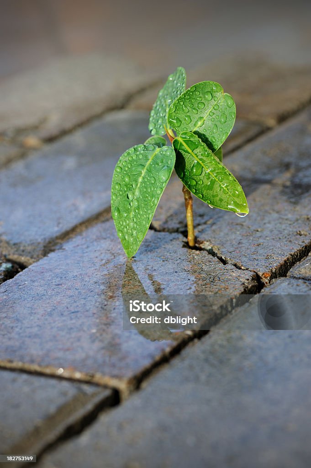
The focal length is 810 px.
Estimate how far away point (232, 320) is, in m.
0.46
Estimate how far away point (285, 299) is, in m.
0.47
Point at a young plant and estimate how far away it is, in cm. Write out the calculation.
Location: (184, 155)
Opposite edges: (125, 252), (219, 85)
Size in the image = sqrt((219 - 125)^2 + (252 - 85)^2) = 192 px
Physical size: about 11.5 cm
Distance from the camera = focal length * physical size / size in the image = 810 * 11.5 / 192 = 48.5 cm
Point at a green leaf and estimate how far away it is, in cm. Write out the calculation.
Location: (138, 191)
Opposite edges: (126, 254), (151, 144)
Size in the image = sqrt((151 - 126)^2 + (254 - 144)^2) = 113 px
Physical size: about 6.7 cm
Distance from the camera = focal length * physical size / size in the image = 810 * 6.7 / 113 = 48.0 cm
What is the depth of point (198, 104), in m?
0.49
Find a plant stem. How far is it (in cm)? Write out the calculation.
Location: (189, 215)
Opposite edges: (182, 183), (192, 247)
Size in the image = sqrt((192 - 182)^2 + (247 - 183)^2) = 65 px
Physical size: about 4.1 cm
Distance from the camera = focal length * physical size / size in the image = 810 * 4.1 / 65 = 51.1 cm
